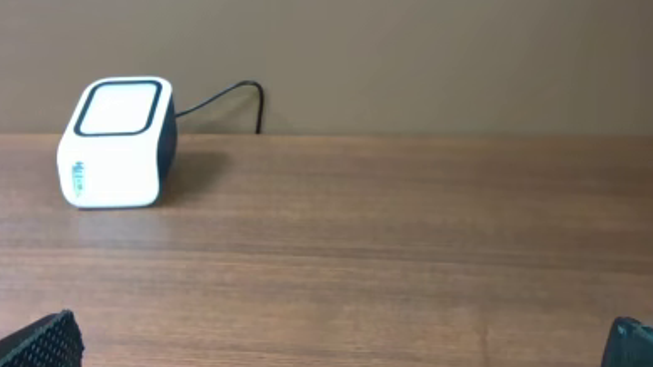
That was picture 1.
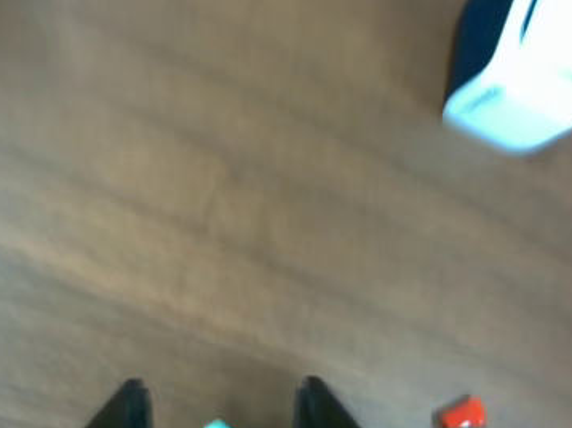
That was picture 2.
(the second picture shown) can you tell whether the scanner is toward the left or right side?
right
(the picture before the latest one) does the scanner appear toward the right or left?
left
